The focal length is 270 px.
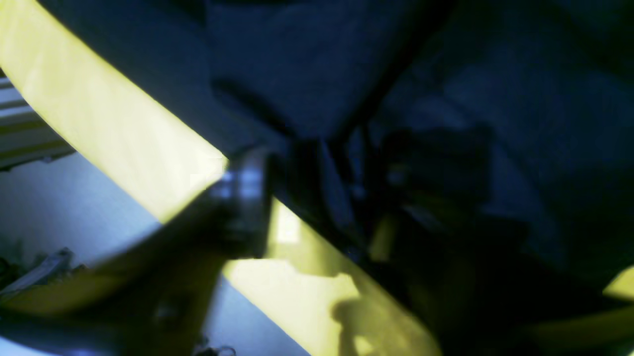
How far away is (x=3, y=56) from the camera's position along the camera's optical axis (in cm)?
18.5

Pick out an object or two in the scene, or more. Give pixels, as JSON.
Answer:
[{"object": "shirt", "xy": [322, 65]}]

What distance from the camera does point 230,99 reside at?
0.145 m

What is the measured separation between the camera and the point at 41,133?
0.784 feet

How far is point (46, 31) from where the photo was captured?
0.558 ft

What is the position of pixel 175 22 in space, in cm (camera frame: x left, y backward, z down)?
(7.4, -14.1, -8.1)

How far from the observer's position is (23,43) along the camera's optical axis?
0.179 m

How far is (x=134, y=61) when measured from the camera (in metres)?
0.145

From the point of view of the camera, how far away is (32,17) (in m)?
0.175

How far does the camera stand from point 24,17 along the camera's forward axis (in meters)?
0.177
